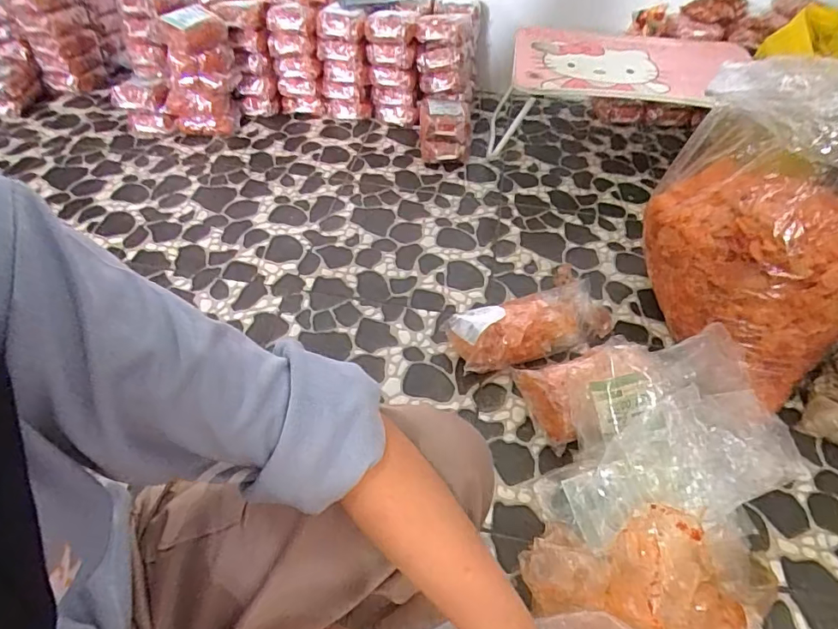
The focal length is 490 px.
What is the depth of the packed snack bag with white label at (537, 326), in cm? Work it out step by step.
Opposite edges: (453, 350), (601, 306)
Physical size: about 28.6 cm
Size in the image = sqrt((601 - 453)^2 + (350 - 306)^2) = 154 px
Depth = focal length * physical size / size in the image = 490 * 28.6 / 154 = 91.0 cm
